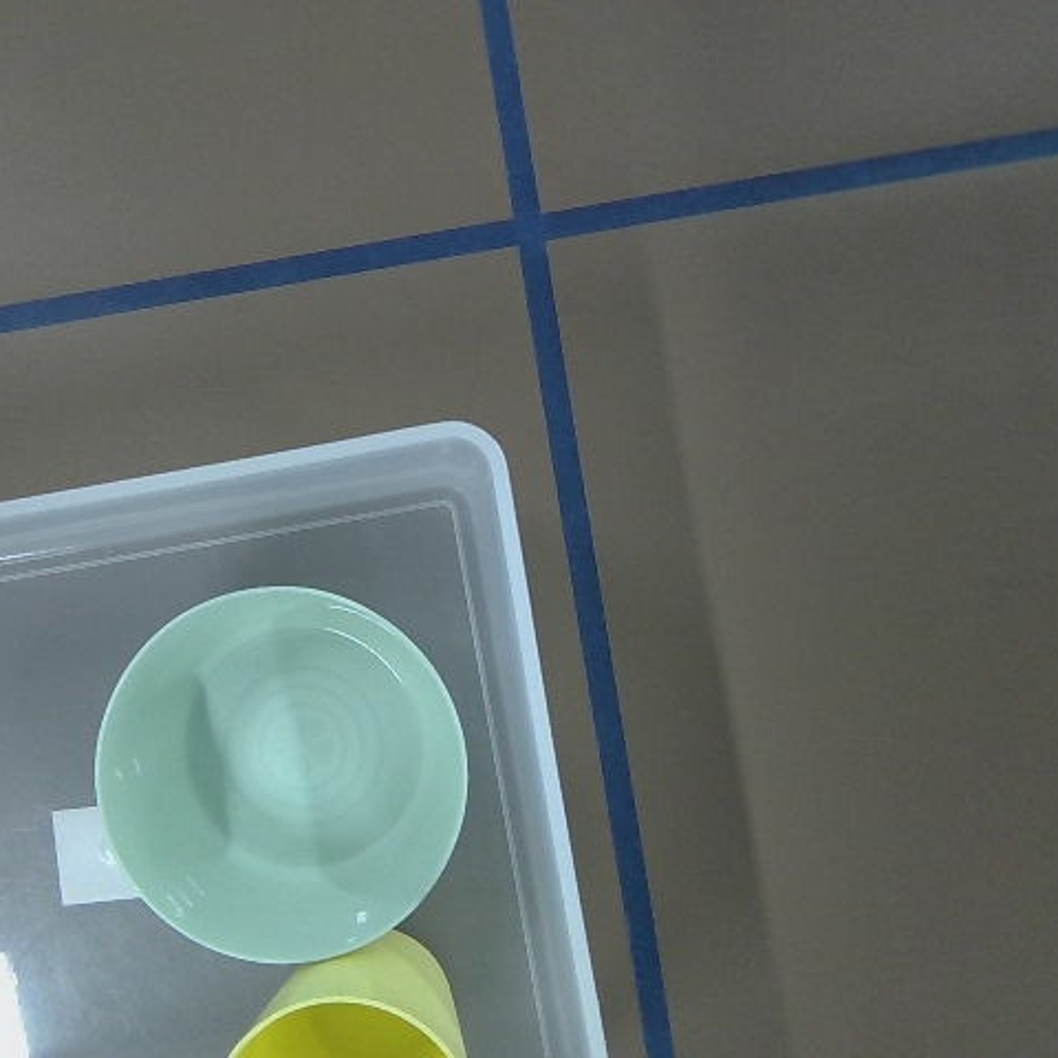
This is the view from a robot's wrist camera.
What does the round pale mint-green bowl measure across (cm)? A rough figure will do. Leave out the unit.
13
The round pale mint-green bowl — depth (cm)? A rough figure will do. Leave out the unit.
37
